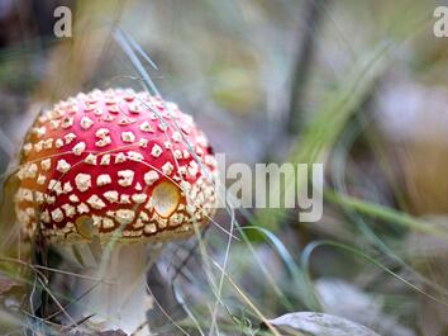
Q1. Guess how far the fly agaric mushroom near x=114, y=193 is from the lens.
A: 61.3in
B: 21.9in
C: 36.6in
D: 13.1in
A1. D

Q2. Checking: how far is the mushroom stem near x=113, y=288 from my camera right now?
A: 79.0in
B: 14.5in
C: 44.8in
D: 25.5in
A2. B

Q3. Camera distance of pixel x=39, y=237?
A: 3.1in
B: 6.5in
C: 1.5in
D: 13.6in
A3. D

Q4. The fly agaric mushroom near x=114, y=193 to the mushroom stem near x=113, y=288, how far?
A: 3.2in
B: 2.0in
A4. B

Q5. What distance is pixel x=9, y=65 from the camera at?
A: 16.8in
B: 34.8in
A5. A

